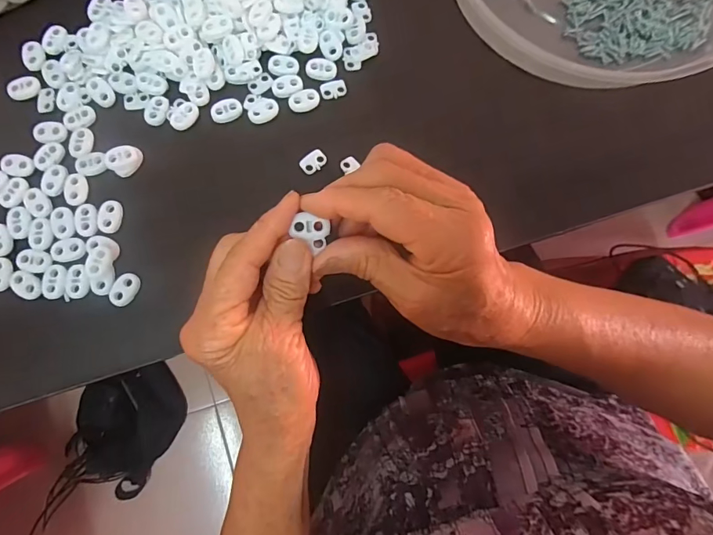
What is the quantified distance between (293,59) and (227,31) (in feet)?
0.164

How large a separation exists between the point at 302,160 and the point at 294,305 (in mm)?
125

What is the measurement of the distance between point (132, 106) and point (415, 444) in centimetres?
32.9

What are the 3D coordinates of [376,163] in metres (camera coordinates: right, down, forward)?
(0.009, -0.053, 0.226)

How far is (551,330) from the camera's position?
0.798ft

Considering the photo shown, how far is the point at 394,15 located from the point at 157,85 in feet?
0.603

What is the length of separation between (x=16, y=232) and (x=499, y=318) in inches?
11.91

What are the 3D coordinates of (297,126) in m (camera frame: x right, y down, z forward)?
(-0.044, -0.102, 0.311)

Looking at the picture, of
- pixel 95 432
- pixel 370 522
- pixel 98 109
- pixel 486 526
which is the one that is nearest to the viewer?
pixel 486 526

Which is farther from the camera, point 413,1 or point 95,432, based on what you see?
point 95,432

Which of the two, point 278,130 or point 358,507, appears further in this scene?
point 358,507

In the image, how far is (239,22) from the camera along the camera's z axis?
0.298 meters

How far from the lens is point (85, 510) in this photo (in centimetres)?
128.4

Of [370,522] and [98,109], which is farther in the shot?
[370,522]

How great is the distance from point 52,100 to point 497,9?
1.113ft

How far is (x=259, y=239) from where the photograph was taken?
0.214 m

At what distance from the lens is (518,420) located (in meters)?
0.354

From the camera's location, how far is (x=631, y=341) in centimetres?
25.4

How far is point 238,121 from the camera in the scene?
0.996ft

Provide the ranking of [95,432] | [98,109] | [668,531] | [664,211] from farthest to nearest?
[664,211], [95,432], [98,109], [668,531]

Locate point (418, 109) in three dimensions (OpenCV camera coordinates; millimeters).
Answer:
(44, -120, 338)

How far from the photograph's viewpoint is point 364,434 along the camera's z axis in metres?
0.416

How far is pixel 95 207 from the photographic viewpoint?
27.7cm
